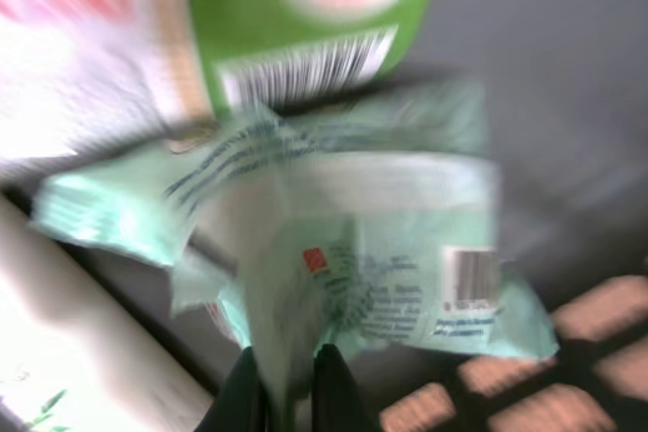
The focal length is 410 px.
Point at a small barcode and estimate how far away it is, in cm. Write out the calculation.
Pixel: (288, 75)
Opposite edges: (224, 89), (386, 53)
Size in pixels = sqrt((386 - 224)**2 + (89 - 53)**2) = 166 px
Actual size ~ 4.9 cm
Depth = focal length * actual size / size in pixels = 410 * 4.9 / 166 = 12.1 cm
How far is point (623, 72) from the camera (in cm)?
11.9
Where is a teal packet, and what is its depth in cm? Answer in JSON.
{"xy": [338, 198], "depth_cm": 13.3}
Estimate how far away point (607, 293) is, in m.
0.129
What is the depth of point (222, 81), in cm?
12.0
